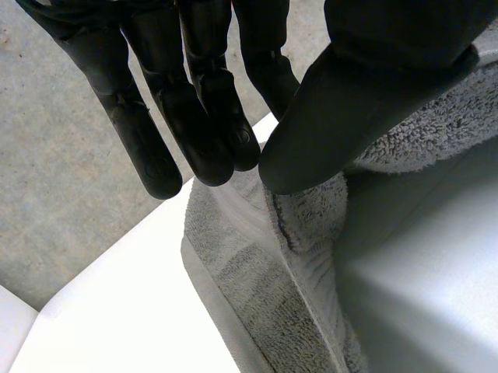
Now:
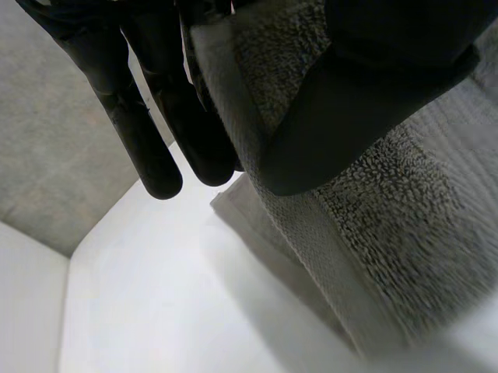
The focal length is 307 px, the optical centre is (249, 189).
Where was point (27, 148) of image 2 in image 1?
[18, 198]
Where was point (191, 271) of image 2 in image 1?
[117, 362]
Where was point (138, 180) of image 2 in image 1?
[122, 237]
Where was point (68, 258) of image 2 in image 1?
[38, 311]
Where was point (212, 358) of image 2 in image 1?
out of view
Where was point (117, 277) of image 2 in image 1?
[61, 349]
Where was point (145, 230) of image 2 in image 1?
[104, 297]
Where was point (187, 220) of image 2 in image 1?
[138, 295]
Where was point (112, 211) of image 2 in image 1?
[91, 267]
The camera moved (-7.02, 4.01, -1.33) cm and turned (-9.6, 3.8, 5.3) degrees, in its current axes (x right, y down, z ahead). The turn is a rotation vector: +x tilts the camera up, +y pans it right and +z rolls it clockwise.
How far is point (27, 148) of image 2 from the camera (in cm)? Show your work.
Match in image 1: (18, 198)
Lens distortion: small
With the camera's turn undone = (18, 198) rotated by (9.6, -3.8, -5.3) degrees = (-17, 169)
Disparity in x = -17 - 27 = -44 px
Pixels from centre = -17 - 249 = -266 px
Depth = (focal length * move right - pixels from centre * move ahead) / disparity = (307 * (-7.02) - (-266) * (-1.33)) / (-44) = (-2155.14 - 353.78) / (-44) = -2508.92 / (-44) = 57.0 cm
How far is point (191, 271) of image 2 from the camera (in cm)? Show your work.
Match in image 1: (117, 362)
Lens distortion: small
With the camera's turn undone = (117, 362) rotated by (9.6, -3.8, -5.3) degrees = (117, 315)
Disparity in x = 117 - 191 = -74 px
Pixels from centre = 117 - 249 = -132 px
Depth = (focal length * move right - pixels from centre * move ahead) / disparity = (307 * (-7.02) - (-132) * (-1.33)) / (-74) = (-2155.14 - 175.56) / (-74) = -2330.7 / (-74) = 31.5 cm
